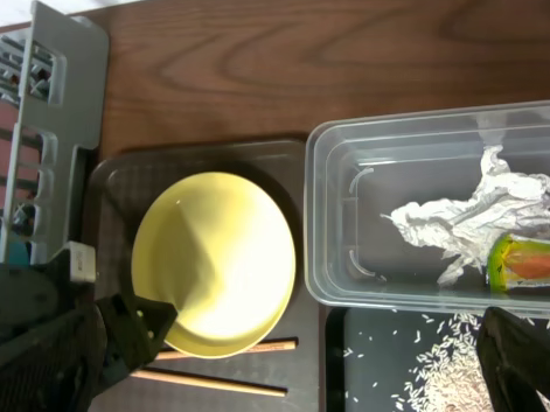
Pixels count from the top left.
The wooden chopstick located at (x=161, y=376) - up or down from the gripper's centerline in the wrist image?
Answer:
down
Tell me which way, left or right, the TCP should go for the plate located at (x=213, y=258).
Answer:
left
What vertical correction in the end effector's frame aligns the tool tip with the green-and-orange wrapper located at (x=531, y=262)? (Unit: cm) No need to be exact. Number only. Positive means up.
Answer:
-9
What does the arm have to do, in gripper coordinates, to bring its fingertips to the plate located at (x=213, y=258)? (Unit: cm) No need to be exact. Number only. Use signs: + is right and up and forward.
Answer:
[-8, -15, 27]
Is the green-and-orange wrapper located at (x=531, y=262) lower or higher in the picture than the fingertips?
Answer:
higher
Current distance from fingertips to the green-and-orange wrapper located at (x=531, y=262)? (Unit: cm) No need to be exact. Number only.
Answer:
27
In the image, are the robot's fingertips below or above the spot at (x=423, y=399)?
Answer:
above
